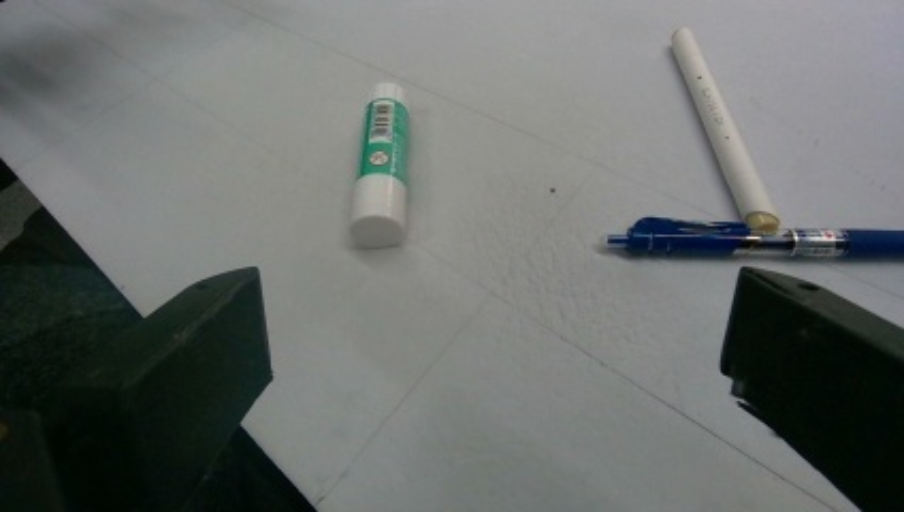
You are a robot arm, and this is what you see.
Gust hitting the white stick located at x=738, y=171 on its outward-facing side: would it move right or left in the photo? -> Left.
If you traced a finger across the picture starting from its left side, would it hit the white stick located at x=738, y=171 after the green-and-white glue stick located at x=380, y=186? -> Yes.
